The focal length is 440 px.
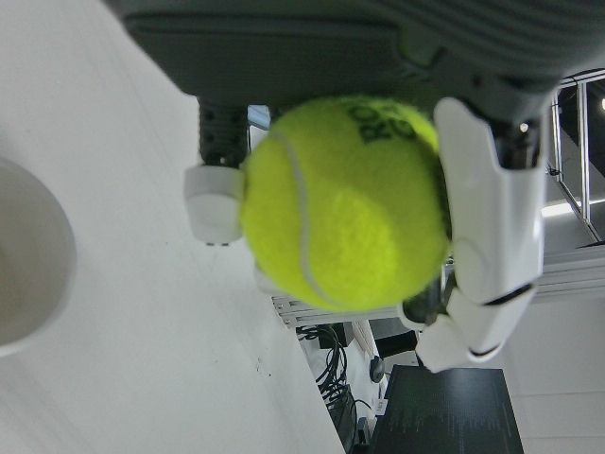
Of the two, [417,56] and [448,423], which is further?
[448,423]

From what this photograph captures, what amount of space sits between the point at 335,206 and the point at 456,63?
42 millimetres

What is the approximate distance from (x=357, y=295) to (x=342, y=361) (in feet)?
3.222

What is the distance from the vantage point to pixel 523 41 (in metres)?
0.064

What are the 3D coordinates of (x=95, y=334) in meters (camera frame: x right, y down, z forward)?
(-0.172, 0.090, 0.360)

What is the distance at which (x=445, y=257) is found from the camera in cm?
10.4

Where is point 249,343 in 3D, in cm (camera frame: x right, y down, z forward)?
(-7.5, 16.2, 59.8)

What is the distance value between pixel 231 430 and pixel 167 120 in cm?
37.3

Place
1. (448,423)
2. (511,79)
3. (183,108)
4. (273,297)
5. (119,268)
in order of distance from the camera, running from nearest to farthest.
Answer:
1. (511,79)
2. (119,268)
3. (183,108)
4. (273,297)
5. (448,423)

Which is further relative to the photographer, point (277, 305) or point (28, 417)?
point (277, 305)

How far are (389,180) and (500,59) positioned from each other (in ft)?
0.111

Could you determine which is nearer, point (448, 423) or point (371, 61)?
point (371, 61)

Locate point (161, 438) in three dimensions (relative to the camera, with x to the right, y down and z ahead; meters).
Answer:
(-0.134, 0.201, 0.411)

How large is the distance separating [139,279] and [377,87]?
0.375 m

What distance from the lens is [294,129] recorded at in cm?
10.1

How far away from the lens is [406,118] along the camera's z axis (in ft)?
0.327

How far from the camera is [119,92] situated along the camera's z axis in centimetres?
43.5

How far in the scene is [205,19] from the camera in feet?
0.265

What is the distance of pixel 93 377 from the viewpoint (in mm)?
350

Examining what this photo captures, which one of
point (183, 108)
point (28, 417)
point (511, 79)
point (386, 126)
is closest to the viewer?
point (511, 79)

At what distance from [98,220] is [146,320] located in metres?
0.105

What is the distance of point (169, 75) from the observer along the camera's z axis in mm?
96

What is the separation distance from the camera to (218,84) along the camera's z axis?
0.322 ft
